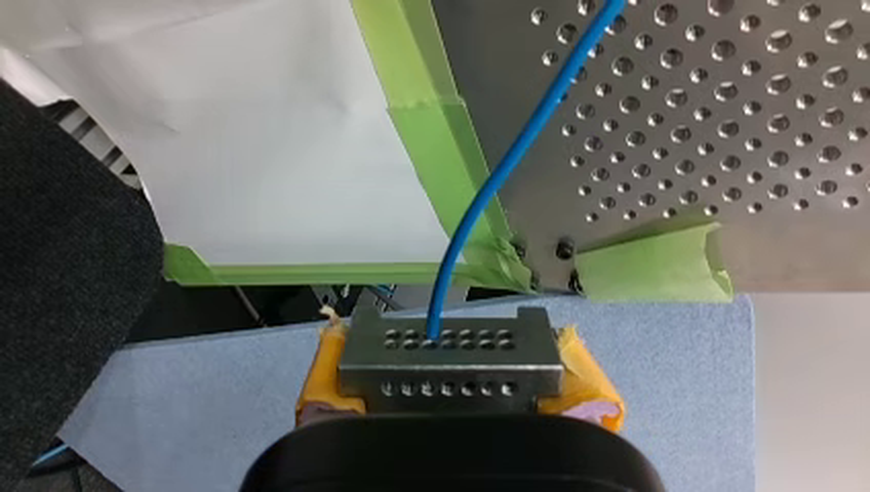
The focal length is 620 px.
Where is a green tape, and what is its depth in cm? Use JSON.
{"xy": [663, 267], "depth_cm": 34.3}
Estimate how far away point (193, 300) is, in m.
0.803
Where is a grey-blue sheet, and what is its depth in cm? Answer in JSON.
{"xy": [185, 406], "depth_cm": 55.3}
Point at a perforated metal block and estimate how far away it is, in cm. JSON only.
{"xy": [708, 128], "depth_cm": 28.2}
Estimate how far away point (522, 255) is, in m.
0.382
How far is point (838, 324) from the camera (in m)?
0.372
